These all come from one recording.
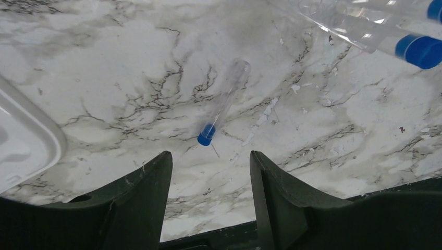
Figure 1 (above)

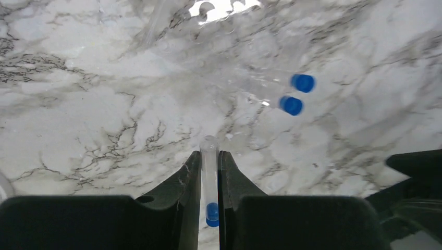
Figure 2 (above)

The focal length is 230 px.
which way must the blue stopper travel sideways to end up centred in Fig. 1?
left

